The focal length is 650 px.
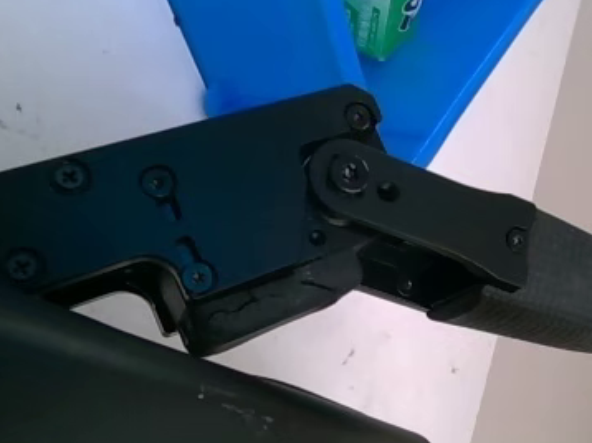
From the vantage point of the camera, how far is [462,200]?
0.09 metres

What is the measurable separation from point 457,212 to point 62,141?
15.4cm

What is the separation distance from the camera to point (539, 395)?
47.9 cm

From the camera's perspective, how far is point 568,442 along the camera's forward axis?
17.92 inches

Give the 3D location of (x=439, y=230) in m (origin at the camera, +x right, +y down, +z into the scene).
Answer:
(0.019, 0.001, 0.083)

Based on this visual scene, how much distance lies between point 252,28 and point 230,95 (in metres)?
0.03

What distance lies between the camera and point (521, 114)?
1.602 feet

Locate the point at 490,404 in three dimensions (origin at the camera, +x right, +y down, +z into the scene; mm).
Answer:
(157, 148, 503)

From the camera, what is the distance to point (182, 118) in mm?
241

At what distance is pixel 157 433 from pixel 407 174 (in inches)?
1.70

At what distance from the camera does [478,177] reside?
17.38 inches

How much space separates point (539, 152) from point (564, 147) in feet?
0.07

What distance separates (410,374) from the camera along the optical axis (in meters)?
0.40

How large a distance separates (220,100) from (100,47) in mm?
46

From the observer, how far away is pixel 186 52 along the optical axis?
9.42 inches

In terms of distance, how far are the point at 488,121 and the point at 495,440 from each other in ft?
0.82

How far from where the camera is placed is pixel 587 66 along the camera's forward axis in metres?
0.53

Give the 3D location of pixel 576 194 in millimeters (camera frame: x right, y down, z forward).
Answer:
(229, -23, 510)
